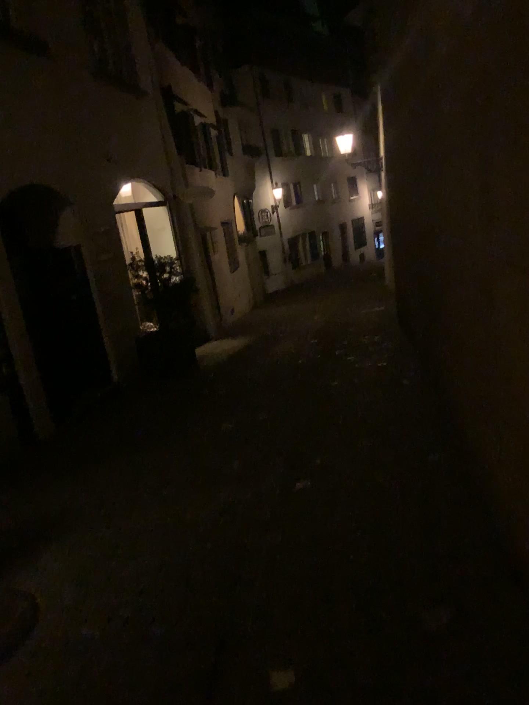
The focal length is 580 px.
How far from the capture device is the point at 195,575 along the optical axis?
2793 millimetres

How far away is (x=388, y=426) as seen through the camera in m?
4.39

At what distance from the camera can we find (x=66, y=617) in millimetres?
2605

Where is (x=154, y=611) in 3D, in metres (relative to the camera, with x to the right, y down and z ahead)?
(-0.48, 1.17, 2.56)

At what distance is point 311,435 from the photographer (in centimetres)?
453

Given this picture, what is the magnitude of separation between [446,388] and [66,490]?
279cm

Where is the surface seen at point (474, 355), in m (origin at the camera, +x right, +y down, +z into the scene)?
(1.00, 0.05, 2.76)

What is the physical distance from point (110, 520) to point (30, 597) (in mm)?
727

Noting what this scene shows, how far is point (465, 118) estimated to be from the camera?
245 centimetres

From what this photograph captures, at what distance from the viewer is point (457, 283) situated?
2.94 m

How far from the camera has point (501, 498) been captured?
250 centimetres

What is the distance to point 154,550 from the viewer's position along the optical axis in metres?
3.07

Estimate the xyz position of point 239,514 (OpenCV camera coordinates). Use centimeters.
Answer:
(-14, 98, 336)

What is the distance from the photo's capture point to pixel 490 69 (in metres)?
1.96
